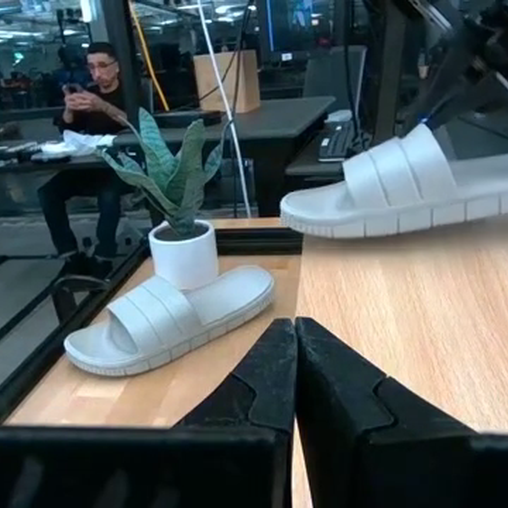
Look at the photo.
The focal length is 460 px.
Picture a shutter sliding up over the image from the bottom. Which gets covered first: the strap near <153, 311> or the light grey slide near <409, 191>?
The strap.

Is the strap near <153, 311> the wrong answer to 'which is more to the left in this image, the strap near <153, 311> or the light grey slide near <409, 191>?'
No.

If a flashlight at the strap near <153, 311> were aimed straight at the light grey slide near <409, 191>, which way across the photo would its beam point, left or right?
Right.

